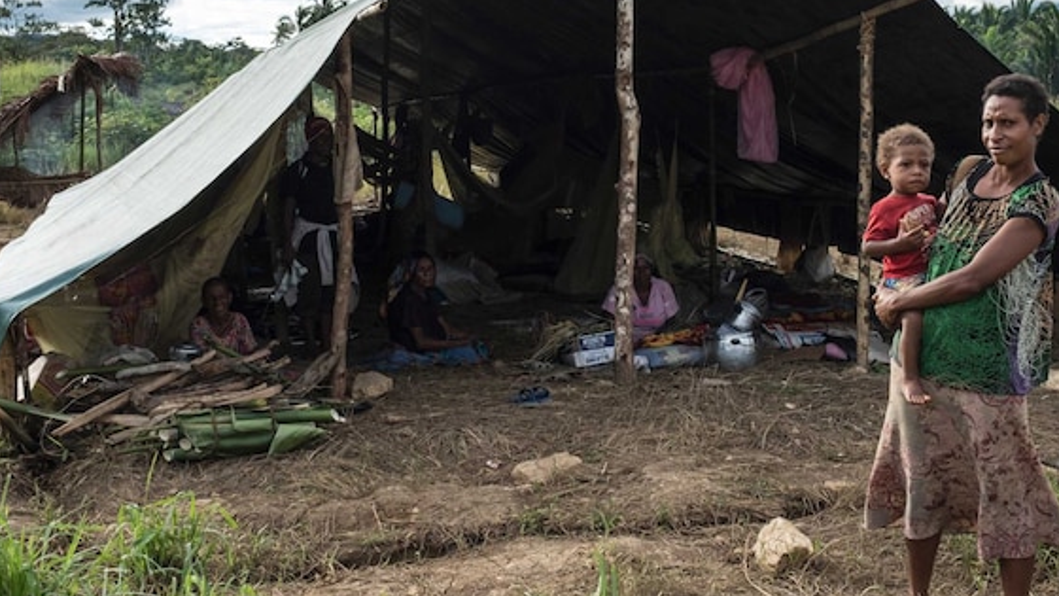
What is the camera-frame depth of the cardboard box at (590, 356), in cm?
567.2
